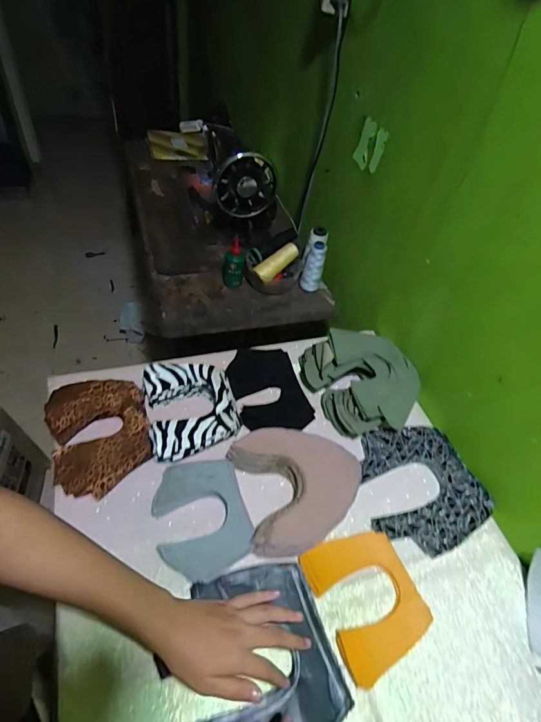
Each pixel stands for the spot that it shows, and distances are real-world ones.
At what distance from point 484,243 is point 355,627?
1.763 ft

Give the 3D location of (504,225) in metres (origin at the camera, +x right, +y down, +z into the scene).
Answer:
(0.314, -0.181, 0.539)

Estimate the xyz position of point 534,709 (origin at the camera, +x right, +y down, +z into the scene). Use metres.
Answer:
(0.303, 0.399, 0.461)

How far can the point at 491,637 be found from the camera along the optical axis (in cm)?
50.4

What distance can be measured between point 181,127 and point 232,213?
33.7 cm

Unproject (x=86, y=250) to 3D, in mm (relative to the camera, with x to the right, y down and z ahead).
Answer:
(-926, -556, 2021)

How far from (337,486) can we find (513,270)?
0.379 metres

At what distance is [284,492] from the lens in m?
0.600

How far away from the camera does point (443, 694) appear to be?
460 mm

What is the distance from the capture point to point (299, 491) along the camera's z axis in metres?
0.564

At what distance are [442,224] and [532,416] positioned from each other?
1.022ft

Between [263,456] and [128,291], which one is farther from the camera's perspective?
[128,291]

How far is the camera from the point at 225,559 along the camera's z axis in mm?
506

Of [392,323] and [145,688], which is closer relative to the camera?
[145,688]

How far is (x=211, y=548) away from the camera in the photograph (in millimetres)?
509

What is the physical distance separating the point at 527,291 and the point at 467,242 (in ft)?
0.407

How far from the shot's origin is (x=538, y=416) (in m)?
0.530

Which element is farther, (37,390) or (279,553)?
(37,390)

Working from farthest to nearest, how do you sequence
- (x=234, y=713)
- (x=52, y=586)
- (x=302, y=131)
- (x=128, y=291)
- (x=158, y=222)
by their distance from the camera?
(x=128, y=291), (x=302, y=131), (x=158, y=222), (x=234, y=713), (x=52, y=586)

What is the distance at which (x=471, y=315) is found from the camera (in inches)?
24.26

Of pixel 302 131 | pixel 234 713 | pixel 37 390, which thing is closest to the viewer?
pixel 234 713

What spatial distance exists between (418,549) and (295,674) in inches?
8.98

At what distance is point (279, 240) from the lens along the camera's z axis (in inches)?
34.48
